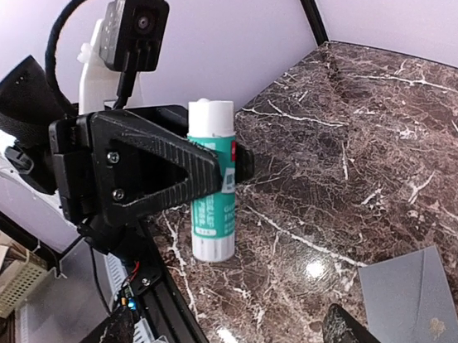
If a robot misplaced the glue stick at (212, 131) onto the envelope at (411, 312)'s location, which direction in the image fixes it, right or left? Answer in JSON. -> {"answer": "left"}
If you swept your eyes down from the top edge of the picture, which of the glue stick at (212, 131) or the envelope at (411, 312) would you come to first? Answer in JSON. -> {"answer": "the glue stick"}
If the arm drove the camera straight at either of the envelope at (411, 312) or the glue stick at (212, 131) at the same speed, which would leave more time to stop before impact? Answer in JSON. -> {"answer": "the envelope"}
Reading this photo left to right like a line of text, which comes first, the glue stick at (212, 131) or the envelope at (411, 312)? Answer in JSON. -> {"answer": "the glue stick"}
